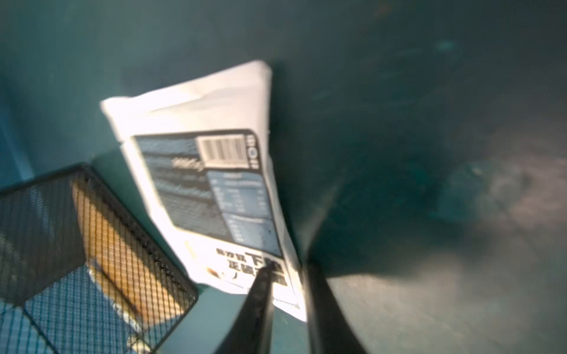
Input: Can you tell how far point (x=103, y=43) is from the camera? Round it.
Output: 10cm
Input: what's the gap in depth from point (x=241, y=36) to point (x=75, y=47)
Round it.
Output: 5cm
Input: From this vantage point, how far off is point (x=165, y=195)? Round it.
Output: 12cm
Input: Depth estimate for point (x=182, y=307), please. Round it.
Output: 17cm
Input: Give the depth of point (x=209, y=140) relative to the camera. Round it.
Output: 8cm
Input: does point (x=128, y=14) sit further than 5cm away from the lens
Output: yes
